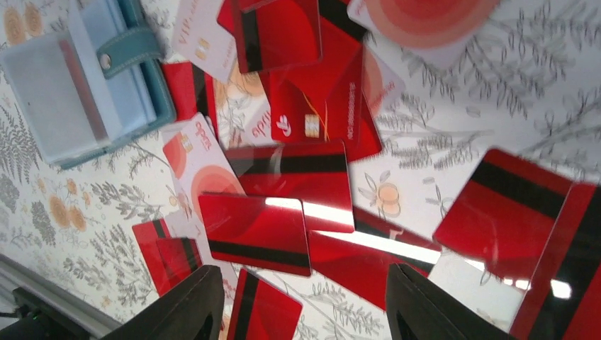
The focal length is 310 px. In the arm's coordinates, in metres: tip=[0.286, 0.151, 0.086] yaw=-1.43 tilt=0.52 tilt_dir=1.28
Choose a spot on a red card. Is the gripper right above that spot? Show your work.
Red card: pixel (266, 313)
Where the gripper would land: (378, 205)
Error right in the image ≈ -0.080 m
Error up in the image ≈ -0.098 m
Image right, in the arm's axes = (cos(yaw), sin(yaw)) = (cos(-1.43), sin(-1.43)) = (0.140, -0.990)
Image up, in the arm's axes = (-sin(yaw), cos(yaw)) = (0.990, 0.140)
Move = error right × image right + error up × image up = -0.080 × (0.140, -0.990) + (-0.098) × (0.990, 0.140) = (-0.108, 0.065) m
New position = tip + move = (0.286, 0.151) + (-0.108, 0.065) = (0.178, 0.216) m
Distance to move = √((-0.108)² + 0.065²) = 0.126 m
Lined up (within 0.02 m)? 0.126 ≥ 0.02, so no
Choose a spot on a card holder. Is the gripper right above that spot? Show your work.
Card holder: pixel (86, 79)
Where the gripper would land: (378, 205)
Error right in the image ≈ -0.233 m
Error up in the image ≈ 0.074 m
Image right, in the arm's axes = (cos(yaw), sin(yaw)) = (cos(-1.43), sin(-1.43)) = (0.140, -0.990)
Image up, in the arm's axes = (-sin(yaw), cos(yaw)) = (0.990, 0.140)
Move = error right × image right + error up × image up = -0.233 × (0.140, -0.990) + 0.074 × (0.990, 0.140) = (0.041, 0.241) m
New position = tip + move = (0.286, 0.151) + (0.041, 0.241) = (0.327, 0.392) m
Distance to move = √(0.041² + 0.241²) = 0.244 m
Lined up (within 0.02 m)? 0.244 ≥ 0.02, so no
